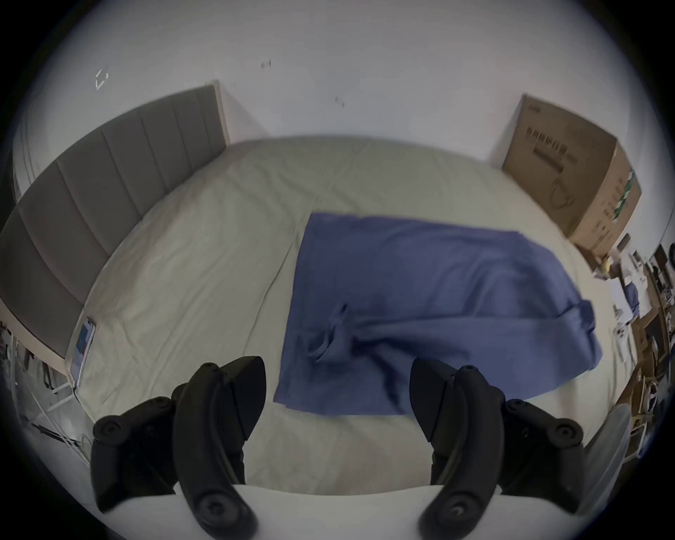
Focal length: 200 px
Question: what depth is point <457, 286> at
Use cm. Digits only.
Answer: 26.9

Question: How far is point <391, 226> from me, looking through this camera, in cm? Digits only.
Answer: 35.3

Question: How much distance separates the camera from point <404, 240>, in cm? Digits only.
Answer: 33.0

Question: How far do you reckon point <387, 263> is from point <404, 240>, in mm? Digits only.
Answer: 67

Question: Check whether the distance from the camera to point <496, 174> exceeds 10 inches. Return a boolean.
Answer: true

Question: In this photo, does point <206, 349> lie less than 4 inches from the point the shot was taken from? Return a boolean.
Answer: false

